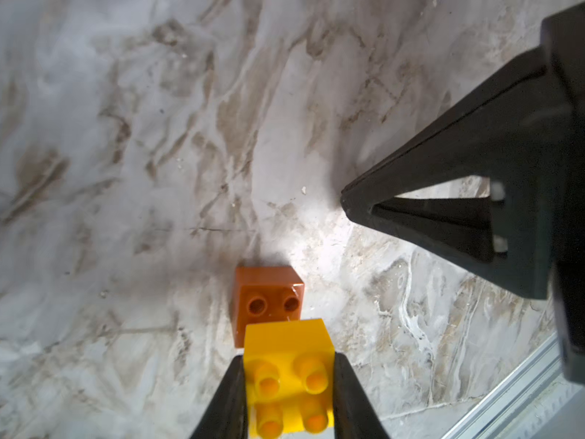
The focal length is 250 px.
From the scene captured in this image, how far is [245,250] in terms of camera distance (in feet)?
0.41

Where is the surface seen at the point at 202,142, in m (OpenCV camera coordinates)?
(-0.039, -0.031, 0.109)

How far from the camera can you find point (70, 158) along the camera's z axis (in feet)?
0.31

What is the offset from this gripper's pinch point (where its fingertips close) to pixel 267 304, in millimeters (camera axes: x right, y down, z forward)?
(-11, -17, 19)

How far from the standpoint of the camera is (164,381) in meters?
0.13

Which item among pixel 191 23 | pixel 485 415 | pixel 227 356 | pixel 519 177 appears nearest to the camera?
pixel 519 177

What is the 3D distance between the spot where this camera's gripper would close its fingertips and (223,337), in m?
0.05

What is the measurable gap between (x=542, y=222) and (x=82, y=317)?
17.3 cm

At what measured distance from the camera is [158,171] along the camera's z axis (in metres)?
0.11

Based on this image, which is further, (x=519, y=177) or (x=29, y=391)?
(x=29, y=391)

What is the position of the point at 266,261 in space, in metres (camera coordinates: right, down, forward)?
(-0.014, 0.021, 0.131)

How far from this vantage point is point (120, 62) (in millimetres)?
94

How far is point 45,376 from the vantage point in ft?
0.36

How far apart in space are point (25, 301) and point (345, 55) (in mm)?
173

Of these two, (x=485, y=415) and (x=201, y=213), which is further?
(x=485, y=415)

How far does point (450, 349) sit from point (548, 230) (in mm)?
172

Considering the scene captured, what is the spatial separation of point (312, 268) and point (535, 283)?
0.299ft

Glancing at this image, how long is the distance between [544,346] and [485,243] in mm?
261

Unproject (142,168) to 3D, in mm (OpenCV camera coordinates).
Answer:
(-63, -20, 103)

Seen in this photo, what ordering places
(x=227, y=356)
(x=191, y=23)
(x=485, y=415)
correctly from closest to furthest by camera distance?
(x=191, y=23) → (x=227, y=356) → (x=485, y=415)

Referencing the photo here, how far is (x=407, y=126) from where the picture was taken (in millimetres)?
139

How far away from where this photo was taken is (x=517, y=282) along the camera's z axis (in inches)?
3.35

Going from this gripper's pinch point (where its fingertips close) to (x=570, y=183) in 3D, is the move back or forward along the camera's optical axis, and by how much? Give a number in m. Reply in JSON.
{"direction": "back", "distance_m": 0.033}

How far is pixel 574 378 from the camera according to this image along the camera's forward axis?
65 millimetres

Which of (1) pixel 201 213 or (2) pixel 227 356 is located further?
(2) pixel 227 356

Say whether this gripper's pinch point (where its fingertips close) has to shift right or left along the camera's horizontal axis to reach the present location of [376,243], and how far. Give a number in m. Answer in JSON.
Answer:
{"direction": "right", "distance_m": 0.052}

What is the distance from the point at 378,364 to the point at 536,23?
223mm
